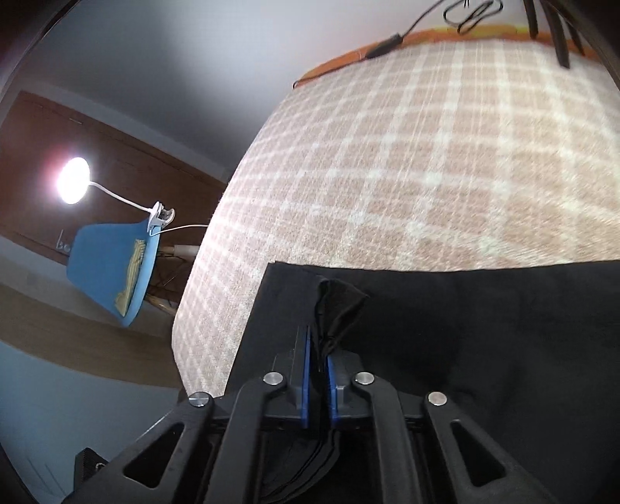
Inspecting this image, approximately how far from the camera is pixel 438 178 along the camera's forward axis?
0.134 m

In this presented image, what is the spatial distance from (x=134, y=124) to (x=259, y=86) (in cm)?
95.4

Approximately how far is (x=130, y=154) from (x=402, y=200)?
1429 millimetres

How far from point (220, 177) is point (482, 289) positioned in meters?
1.521

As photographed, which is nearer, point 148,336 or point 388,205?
point 388,205

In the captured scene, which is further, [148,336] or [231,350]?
[148,336]

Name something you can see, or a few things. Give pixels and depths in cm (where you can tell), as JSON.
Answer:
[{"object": "clip lamp", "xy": [73, 180]}, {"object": "blue chair", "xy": [112, 271], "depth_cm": 64.6}, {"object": "pants", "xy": [465, 330], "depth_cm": 9.5}, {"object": "blanket", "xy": [407, 174], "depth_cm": 15.1}]

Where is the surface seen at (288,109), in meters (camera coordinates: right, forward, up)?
(-0.041, 0.347, 0.266)

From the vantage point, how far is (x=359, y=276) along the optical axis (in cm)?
15.3

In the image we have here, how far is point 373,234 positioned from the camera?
0.157 metres

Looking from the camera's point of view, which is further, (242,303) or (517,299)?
(242,303)

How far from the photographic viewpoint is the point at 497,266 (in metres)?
0.097

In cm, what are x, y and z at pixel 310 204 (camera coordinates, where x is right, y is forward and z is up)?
(-0.2, 21.4, 5.5)

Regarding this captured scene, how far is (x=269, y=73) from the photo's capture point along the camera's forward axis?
465mm

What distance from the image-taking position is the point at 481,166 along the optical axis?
0.114 meters

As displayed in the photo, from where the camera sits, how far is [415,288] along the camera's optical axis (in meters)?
0.122

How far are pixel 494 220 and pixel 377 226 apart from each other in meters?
0.079

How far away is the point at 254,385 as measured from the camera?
72mm
